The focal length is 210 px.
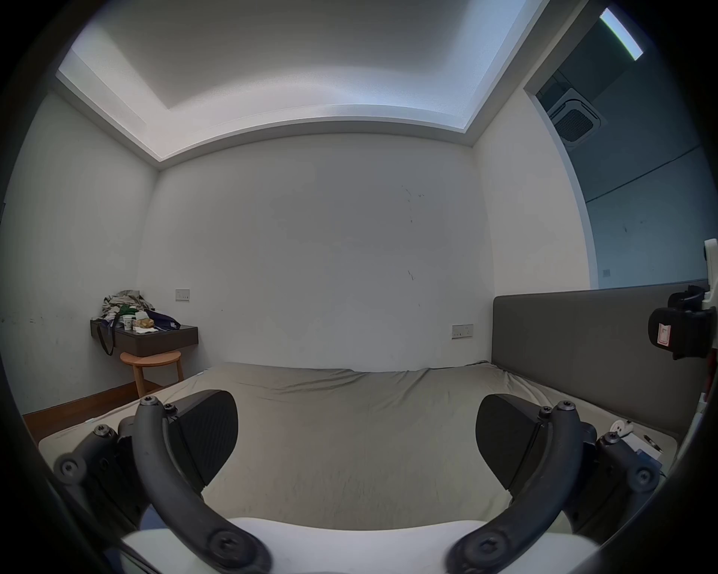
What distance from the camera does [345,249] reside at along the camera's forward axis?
4.650 ft

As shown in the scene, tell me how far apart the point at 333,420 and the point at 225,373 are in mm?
815

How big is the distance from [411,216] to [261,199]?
3.697ft

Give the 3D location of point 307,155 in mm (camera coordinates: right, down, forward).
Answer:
(-411, -1067, 1462)

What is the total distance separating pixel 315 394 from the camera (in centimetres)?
96.7

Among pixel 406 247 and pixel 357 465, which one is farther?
pixel 406 247

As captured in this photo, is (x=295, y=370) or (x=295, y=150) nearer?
(x=295, y=370)

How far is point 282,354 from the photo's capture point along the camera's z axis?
4.471 feet

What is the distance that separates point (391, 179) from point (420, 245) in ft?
1.80

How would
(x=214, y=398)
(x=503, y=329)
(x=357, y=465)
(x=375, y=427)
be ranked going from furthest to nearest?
(x=503, y=329) > (x=375, y=427) > (x=357, y=465) > (x=214, y=398)

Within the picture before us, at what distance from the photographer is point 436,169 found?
147.4cm

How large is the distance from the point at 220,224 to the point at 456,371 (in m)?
2.06

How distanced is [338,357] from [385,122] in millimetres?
1819

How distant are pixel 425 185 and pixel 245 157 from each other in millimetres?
1541

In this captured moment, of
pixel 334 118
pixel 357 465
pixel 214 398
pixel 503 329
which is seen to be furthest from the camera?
pixel 334 118

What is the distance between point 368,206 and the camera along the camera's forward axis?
4.727ft

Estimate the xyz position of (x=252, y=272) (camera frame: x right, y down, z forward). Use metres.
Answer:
(-0.760, -0.112, 1.395)

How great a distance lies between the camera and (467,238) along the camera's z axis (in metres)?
1.44

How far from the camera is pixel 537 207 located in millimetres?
911

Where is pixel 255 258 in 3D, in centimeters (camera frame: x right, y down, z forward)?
(-74.2, -21.4, 140.2)

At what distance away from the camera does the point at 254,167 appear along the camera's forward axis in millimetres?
1447

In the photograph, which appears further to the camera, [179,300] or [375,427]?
[179,300]

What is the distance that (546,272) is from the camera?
0.89 m
